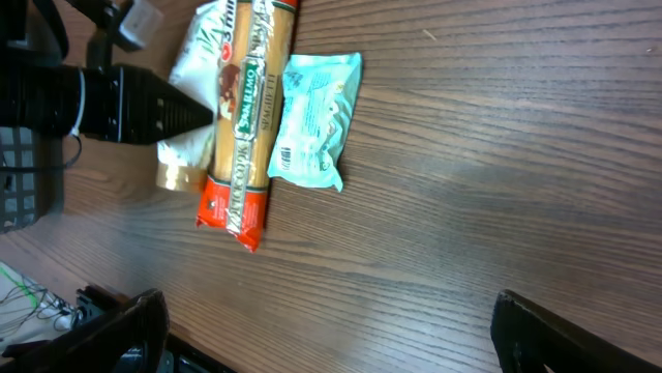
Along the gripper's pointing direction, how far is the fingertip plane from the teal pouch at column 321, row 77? Projected onto the approach axis, the distance from the fingertips to the teal pouch at column 321, row 77 comes to 24.8 cm.
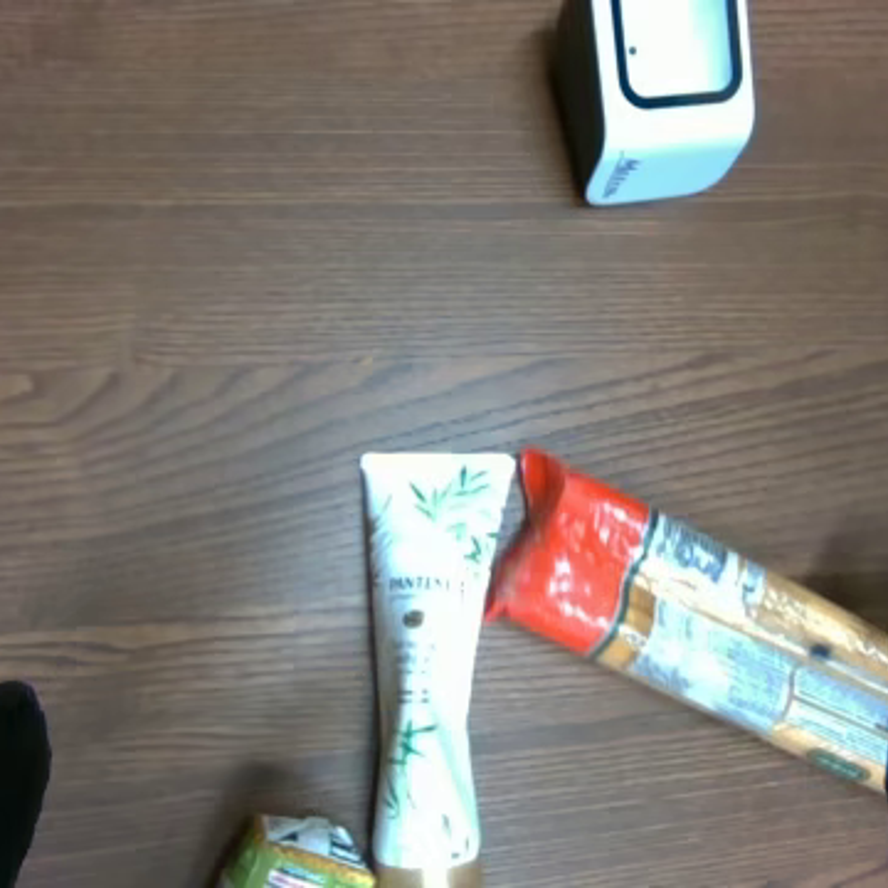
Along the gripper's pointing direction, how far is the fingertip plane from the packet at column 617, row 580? Projected onto the approach axis, the distance from the fingertips to the packet at column 617, row 580 comes to 25.0 cm.
